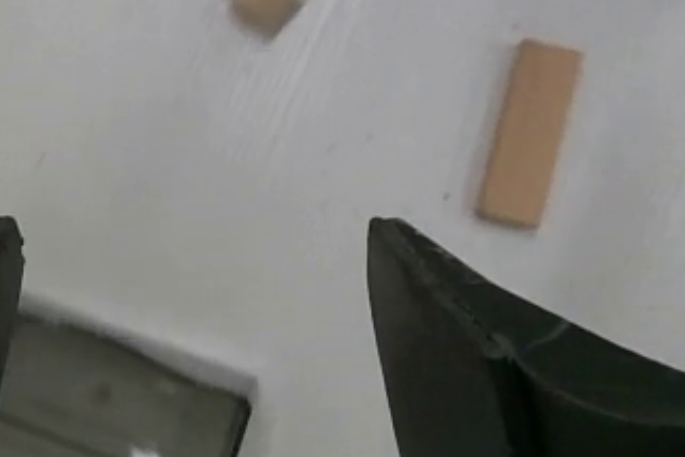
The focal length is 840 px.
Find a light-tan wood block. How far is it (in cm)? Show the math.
Pixel: (543, 80)
Edge pixels: (507, 222), (551, 46)
Size in pixels = sqrt((551 - 507)^2 + (222 - 46)^2) = 181 px
True size ≈ 8.9 cm
Depth = focal length * true size / size in pixels = 840 * 8.9 / 181 = 41.3 cm
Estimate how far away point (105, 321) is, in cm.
44.5
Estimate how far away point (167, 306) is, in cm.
44.1
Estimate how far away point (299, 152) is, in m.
0.438
